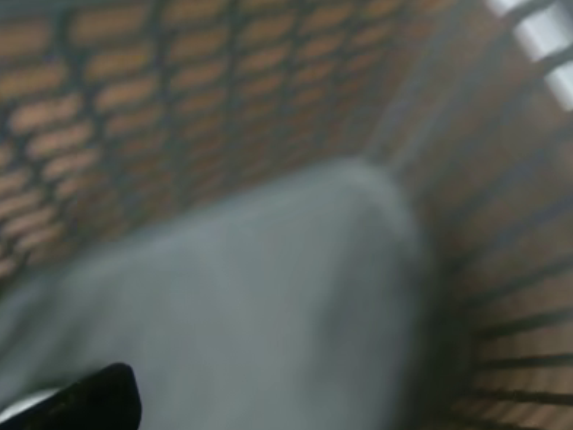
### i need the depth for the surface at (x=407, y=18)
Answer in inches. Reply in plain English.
The camera is separated from the surface at (x=407, y=18) by 11.0 in.

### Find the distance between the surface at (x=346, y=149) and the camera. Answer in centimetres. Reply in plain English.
From the viewpoint of this photo, the surface at (x=346, y=149) is 40.9 cm away.

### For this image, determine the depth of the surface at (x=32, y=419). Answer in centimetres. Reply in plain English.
The distance between the lens and the surface at (x=32, y=419) is 7.4 cm.

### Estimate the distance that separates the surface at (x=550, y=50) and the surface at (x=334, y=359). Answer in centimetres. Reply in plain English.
A string stretched from the surface at (x=550, y=50) to the surface at (x=334, y=359) would measure 26.2 cm.

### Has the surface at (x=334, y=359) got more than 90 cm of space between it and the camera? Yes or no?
No

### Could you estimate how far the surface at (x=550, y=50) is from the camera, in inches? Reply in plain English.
In this image, the depth of the surface at (x=550, y=50) is roughly 9.6 in.

